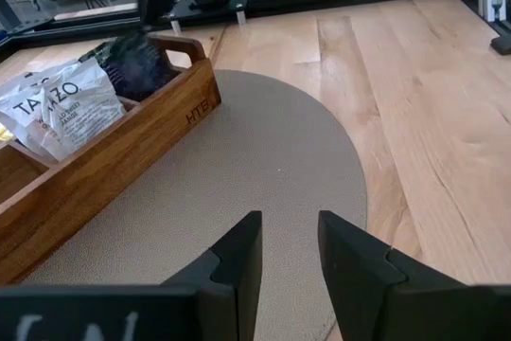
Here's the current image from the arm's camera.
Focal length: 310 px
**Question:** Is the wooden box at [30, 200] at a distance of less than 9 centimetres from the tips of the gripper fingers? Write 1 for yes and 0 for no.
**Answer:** 0

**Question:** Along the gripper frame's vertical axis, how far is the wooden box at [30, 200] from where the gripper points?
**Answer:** 2.6 centimetres down

